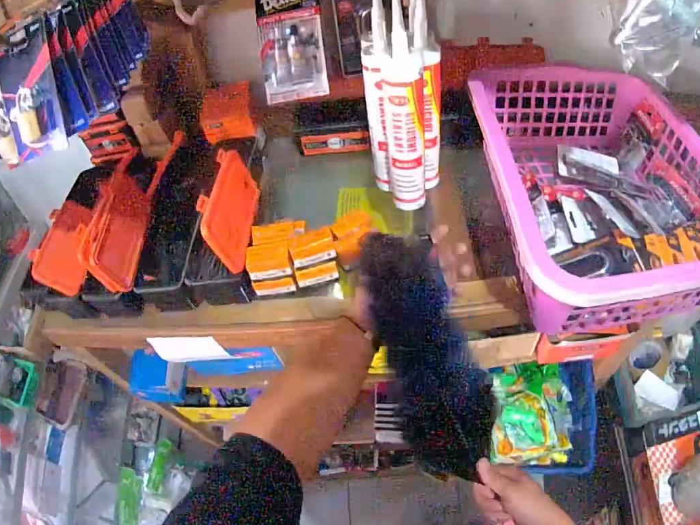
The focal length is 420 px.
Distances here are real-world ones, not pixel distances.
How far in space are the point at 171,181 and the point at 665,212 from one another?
69.5 centimetres

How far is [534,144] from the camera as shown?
1.998ft

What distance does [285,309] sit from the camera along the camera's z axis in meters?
0.537

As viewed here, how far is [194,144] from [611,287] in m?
0.594

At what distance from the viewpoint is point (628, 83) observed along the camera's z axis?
0.517 meters

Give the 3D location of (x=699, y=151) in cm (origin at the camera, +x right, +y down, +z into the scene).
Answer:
(46.8, -14.6, 40.0)

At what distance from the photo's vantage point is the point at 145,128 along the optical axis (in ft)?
1.983

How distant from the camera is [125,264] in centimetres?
48.8

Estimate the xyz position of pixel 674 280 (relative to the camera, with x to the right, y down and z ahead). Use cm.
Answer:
(29.8, 2.3, 30.1)

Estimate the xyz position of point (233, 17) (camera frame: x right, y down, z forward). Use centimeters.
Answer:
(-30.7, -58.6, 86.5)

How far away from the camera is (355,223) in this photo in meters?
0.532

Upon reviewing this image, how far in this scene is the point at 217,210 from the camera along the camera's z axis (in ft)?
1.453

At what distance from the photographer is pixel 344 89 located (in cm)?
61.7

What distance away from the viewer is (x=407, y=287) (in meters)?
0.451
